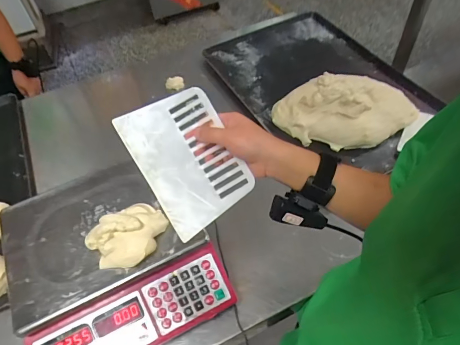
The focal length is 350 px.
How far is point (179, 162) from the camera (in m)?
0.430
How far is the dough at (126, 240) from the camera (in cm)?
52.3
